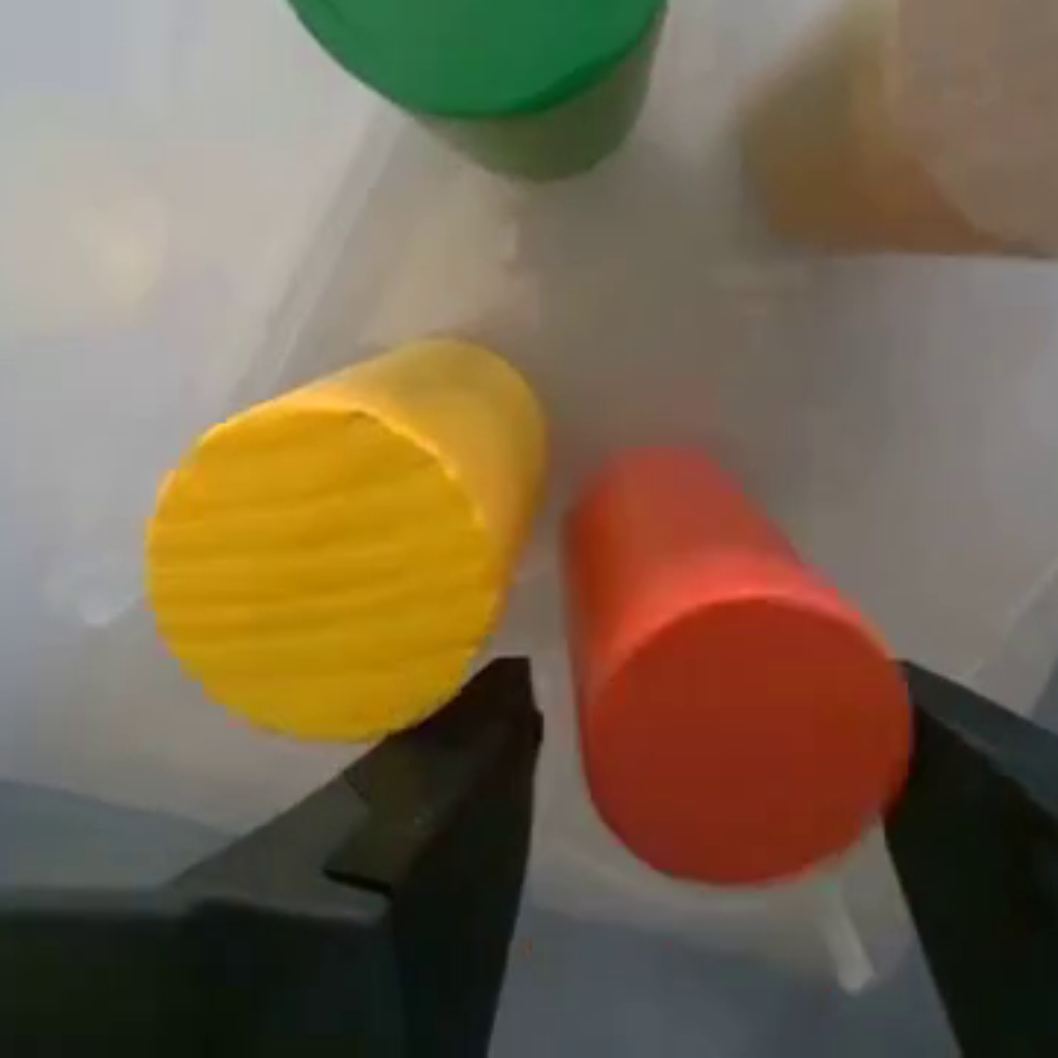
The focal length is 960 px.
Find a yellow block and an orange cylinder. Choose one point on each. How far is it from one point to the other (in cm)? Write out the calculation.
Yellow block: pixel (339, 524), depth ≈ 6.8 cm
Orange cylinder: pixel (745, 709), depth ≈ 7.7 cm
Gap across the image ≈ 3.4 cm
Depth gap = 7.7 - 6.8 = 0.9 cm
Total distance = sqrt(gap across the image^2 + depth gap^2) = sqrt(3.4^2 + 0.9^2) = 3.5 cm
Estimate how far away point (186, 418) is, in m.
0.14
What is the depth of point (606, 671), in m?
0.08
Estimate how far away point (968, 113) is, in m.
0.06
